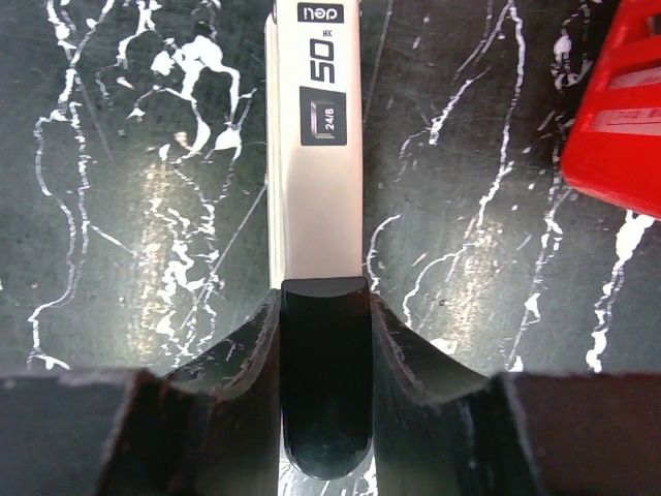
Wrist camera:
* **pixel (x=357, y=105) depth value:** 12 centimetres
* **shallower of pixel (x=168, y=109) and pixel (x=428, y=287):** pixel (x=168, y=109)
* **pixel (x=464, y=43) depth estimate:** 15 centimetres
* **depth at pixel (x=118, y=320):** 17 centimetres
